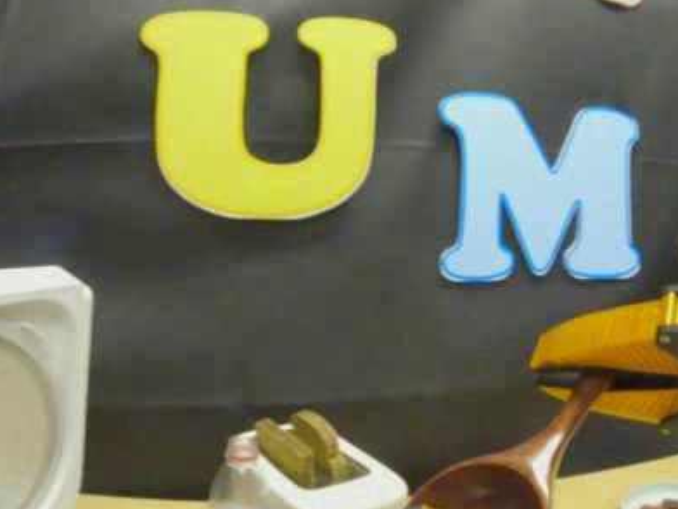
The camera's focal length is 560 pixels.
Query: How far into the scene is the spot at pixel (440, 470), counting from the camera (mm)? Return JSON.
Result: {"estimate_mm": 837}
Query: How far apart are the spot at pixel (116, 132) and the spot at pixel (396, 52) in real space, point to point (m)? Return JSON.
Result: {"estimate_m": 0.425}
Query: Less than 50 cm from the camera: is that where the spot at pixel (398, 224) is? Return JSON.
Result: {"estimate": false}
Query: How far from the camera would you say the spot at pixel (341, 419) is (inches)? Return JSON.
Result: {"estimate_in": 31.3}
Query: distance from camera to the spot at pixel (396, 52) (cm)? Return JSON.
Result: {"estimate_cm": 77.5}
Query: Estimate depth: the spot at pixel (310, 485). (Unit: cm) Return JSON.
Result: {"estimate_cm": 54.6}
